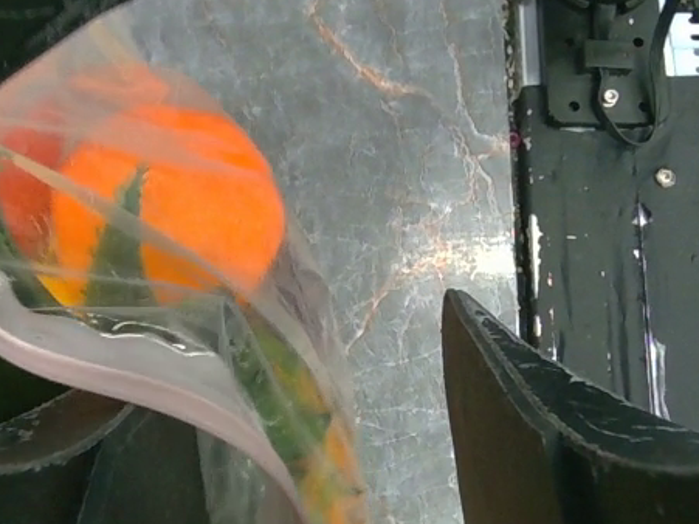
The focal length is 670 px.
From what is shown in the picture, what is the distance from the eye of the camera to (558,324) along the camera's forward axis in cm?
36.4

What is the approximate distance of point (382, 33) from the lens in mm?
393

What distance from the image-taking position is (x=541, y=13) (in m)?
0.388

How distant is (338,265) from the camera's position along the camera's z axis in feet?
1.218

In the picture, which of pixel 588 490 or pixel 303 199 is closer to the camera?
pixel 588 490

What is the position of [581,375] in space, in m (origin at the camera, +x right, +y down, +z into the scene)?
(0.123, 0.060, 0.360)

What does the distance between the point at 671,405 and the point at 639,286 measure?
64mm

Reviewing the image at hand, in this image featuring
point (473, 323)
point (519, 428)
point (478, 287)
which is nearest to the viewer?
point (519, 428)

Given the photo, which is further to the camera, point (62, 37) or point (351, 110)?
point (351, 110)

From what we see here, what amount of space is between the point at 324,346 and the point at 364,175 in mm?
98

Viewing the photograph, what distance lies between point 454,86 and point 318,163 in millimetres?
92

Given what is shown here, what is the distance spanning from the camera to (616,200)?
1.224 feet

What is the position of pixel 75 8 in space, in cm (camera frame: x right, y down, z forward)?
(-4.0, -3.7, 9.5)

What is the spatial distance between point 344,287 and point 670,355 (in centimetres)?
17.7

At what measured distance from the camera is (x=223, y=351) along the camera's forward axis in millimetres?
125

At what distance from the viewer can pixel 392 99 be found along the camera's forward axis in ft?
1.268

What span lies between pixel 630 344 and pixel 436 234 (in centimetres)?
11.9

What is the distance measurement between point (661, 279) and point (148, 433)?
0.345 meters

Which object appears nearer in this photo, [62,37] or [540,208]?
[62,37]

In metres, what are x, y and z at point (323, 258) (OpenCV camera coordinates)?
(-0.015, -0.003, 0.372)

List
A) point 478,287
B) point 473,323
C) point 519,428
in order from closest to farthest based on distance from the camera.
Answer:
1. point 519,428
2. point 473,323
3. point 478,287

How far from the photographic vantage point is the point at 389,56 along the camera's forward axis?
39.1 cm

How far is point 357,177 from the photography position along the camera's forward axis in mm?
379
